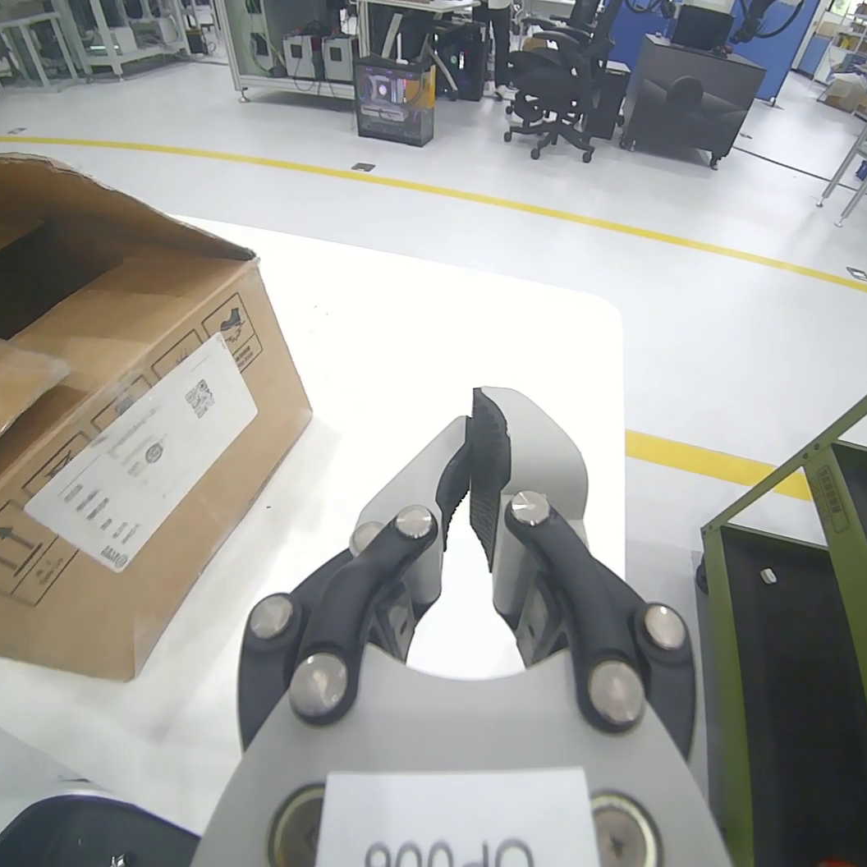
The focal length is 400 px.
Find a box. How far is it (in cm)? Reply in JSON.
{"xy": [127, 452], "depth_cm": 20.7}
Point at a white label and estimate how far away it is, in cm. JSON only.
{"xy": [116, 492], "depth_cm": 20.6}
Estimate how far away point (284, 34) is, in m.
2.750
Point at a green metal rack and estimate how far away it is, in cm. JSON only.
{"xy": [861, 663], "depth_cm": 46.5}
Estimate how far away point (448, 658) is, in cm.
26.6
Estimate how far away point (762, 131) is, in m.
3.647
